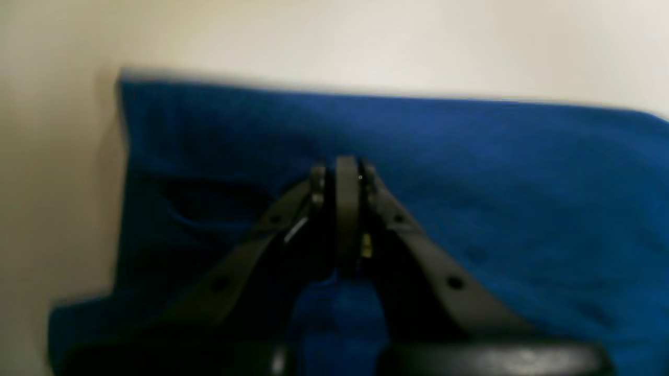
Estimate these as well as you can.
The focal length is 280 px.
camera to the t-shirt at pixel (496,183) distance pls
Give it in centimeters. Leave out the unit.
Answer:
14
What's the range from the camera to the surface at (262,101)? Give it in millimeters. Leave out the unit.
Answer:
135
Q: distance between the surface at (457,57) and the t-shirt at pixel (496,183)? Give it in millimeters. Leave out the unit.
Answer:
68
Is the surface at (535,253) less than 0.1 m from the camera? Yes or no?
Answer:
No.
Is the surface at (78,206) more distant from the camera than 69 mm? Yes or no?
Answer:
Yes.
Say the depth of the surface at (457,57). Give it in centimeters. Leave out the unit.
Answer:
15
